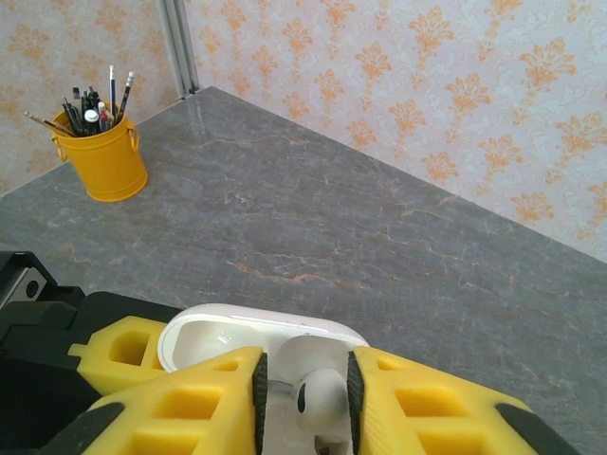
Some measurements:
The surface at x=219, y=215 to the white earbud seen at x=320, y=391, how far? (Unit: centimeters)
48.2 cm.
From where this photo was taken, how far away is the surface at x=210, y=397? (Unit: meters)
0.070 m.
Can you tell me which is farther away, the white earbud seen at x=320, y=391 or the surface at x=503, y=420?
The white earbud seen at x=320, y=391.
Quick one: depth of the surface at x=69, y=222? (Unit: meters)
0.530 m.
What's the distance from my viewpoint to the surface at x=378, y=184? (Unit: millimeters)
603 mm.
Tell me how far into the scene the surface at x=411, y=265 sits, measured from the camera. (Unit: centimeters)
49.6 cm.
